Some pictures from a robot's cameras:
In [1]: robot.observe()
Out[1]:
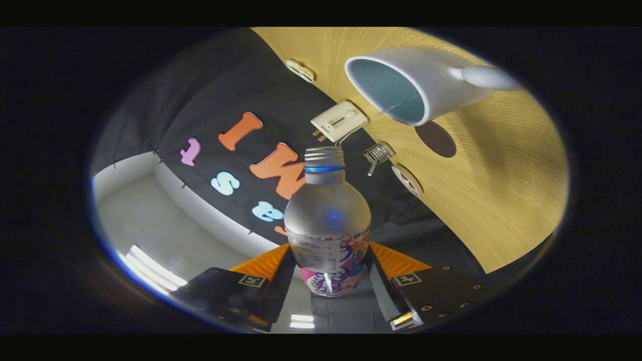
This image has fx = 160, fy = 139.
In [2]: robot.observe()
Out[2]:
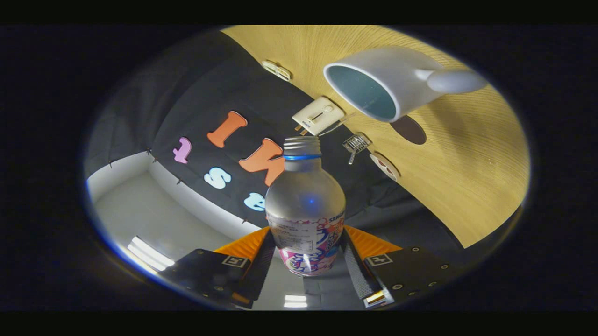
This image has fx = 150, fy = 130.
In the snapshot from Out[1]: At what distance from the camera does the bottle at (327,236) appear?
roughly 9.4 cm
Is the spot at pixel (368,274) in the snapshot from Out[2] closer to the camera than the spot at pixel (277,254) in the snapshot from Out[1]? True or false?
true
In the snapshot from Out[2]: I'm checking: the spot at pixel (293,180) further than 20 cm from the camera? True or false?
false
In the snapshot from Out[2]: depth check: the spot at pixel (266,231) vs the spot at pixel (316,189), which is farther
the spot at pixel (266,231)
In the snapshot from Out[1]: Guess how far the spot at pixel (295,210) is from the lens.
roughly 10.2 cm
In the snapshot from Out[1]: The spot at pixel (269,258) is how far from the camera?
roughly 10.8 cm
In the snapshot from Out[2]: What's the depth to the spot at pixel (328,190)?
roughly 10.1 cm
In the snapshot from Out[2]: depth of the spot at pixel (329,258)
roughly 11.6 cm
